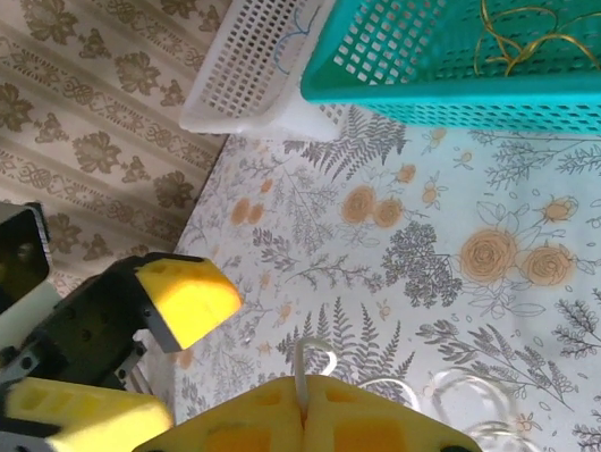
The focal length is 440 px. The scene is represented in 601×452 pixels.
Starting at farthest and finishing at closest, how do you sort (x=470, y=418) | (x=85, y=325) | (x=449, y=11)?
1. (x=449, y=11)
2. (x=470, y=418)
3. (x=85, y=325)

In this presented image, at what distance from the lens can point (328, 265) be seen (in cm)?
43.2

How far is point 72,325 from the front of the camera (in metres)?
0.227

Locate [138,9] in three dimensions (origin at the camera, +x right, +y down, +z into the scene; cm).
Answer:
(-24.9, -33.3, 67.8)

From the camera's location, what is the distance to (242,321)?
1.640 ft

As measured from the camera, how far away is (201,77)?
0.608m

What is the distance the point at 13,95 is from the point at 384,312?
59.1cm

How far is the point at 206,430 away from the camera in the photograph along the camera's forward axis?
0.225 ft

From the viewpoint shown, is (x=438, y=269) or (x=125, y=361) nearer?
(x=125, y=361)

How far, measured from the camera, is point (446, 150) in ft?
1.240

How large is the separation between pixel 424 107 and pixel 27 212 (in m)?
0.265

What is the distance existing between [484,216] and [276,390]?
285 mm

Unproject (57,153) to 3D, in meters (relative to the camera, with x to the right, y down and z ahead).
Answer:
(-0.365, -0.108, 0.657)

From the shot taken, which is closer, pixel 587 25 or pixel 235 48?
pixel 587 25

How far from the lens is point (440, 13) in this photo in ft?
1.395

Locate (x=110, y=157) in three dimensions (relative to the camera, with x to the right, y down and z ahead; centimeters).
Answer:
(-30.2, -10.9, 70.0)

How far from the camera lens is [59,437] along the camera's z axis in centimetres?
15.2

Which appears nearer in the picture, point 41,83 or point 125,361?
point 125,361

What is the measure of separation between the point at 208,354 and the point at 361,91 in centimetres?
36.0

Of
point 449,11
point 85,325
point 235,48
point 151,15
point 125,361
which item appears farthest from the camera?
point 151,15

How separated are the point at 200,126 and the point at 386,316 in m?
0.319

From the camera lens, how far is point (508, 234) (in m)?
0.309

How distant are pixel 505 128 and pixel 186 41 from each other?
1.884ft
